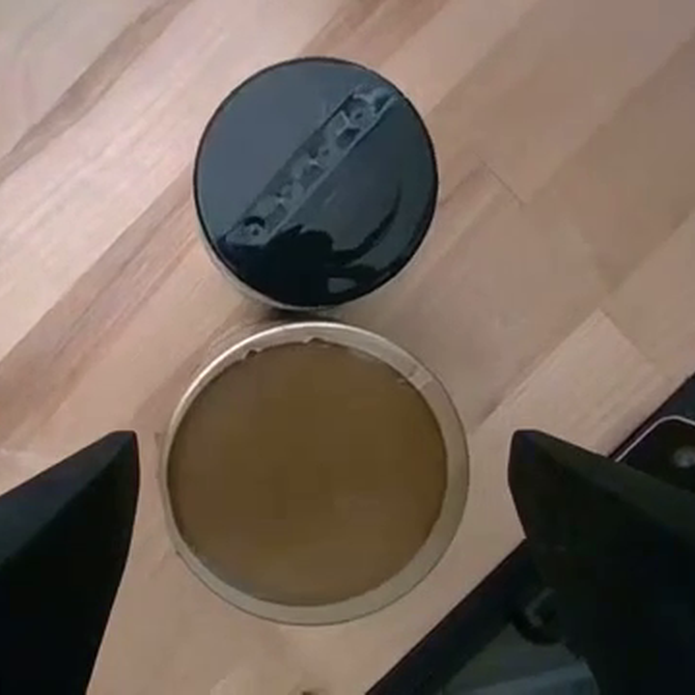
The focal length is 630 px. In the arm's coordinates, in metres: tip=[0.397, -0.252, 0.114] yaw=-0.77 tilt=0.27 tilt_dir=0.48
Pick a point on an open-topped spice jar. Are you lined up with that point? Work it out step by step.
Open-topped spice jar: at (313, 470)
Where the gripper would land: (309, 447)
Gap right in the picture ≈ 0.000 m
Gap up in the picture ≈ -0.004 m
Picture right, in the arm's axes = (cos(yaw), sin(yaw)) = (cos(-0.77), sin(-0.77)) = (0.718, -0.696)
Picture up, in the arm's axes = (-sin(yaw), cos(yaw)) = (0.696, 0.718)
Move = gap right × picture right + gap up × picture up = 0.000 × (0.718, -0.696) + (-0.004) × (0.696, 0.718) = (-0.003, -0.003) m
Target = tip + move = (0.397, -0.252) + (-0.003, -0.003) = (0.394, -0.255) m
Distance to move = √((-0.003)² + (-0.003)²) = 0.004 m
Lined up (within 0.02 m)? 0.004 < 0.02, so yes
